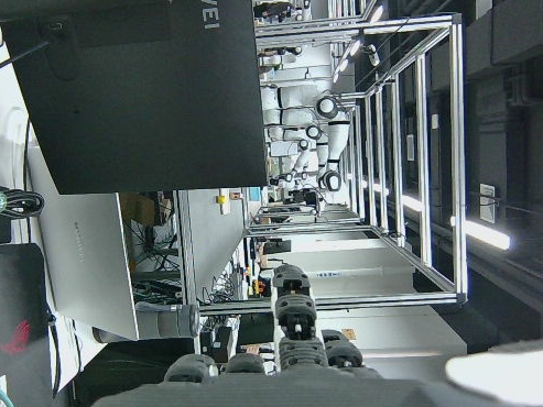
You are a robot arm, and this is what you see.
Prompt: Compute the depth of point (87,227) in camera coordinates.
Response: 32.2 inches from the camera.

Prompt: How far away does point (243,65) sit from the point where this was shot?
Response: It's roughly 25.0 inches from the lens.

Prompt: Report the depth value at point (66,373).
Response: Roughly 34.7 inches.

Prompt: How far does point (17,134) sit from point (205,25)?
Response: Around 16.6 inches.

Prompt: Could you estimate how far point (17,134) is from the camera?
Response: Somewhere near 32.9 inches.

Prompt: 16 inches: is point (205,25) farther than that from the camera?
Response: yes

